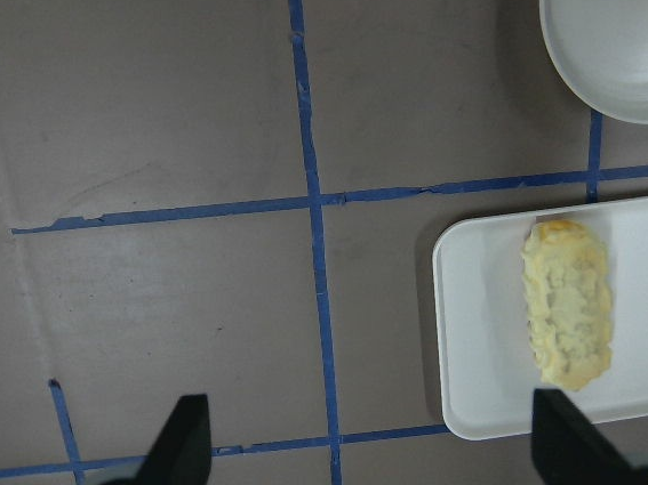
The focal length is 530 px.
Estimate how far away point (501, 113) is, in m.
0.43
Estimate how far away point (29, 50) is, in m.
0.40
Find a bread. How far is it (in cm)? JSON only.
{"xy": [566, 257], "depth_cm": 42.5}
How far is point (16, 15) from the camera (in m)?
0.39
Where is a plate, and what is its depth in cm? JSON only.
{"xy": [489, 373], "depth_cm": 49.5}
